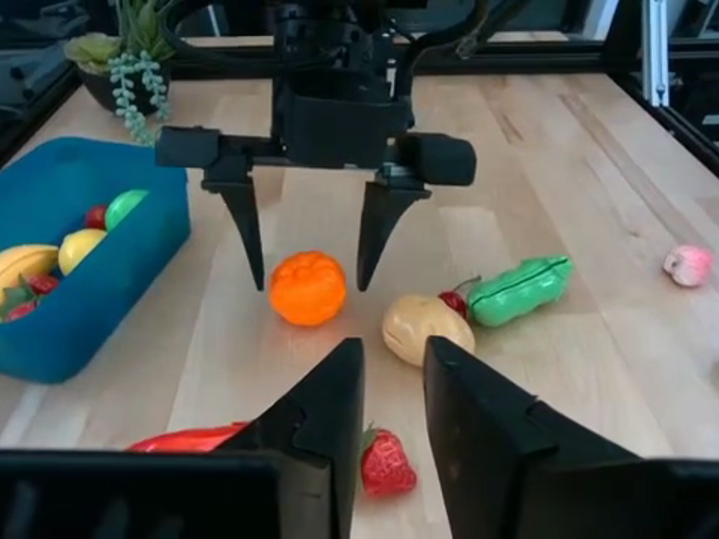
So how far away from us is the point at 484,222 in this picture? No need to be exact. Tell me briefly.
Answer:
The depth of the point at 484,222 is 42 cm.
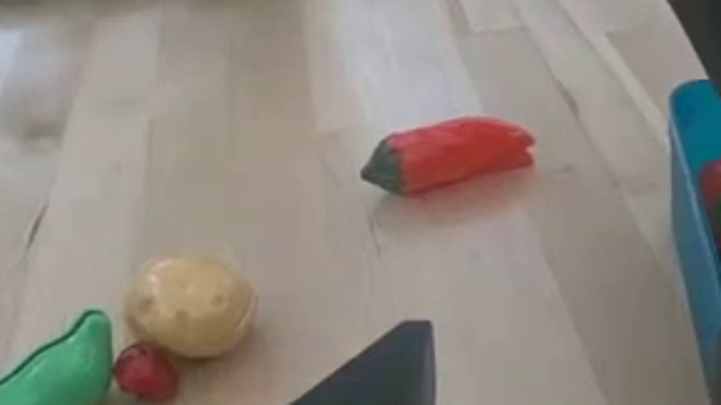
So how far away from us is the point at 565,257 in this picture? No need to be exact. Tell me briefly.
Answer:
The depth of the point at 565,257 is 36 cm.
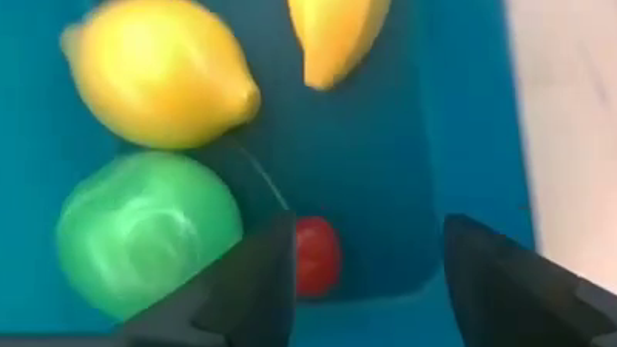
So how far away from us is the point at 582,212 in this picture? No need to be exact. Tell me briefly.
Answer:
The depth of the point at 582,212 is 16 cm.
